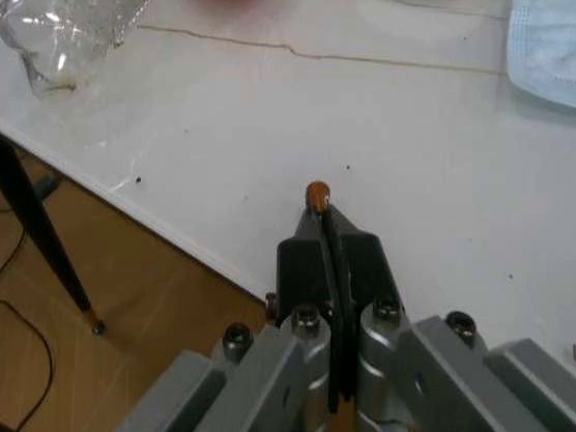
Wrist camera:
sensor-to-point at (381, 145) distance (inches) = 6.2
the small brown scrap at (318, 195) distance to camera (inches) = 5.2
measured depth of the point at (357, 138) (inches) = 6.3
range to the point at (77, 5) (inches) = 6.5
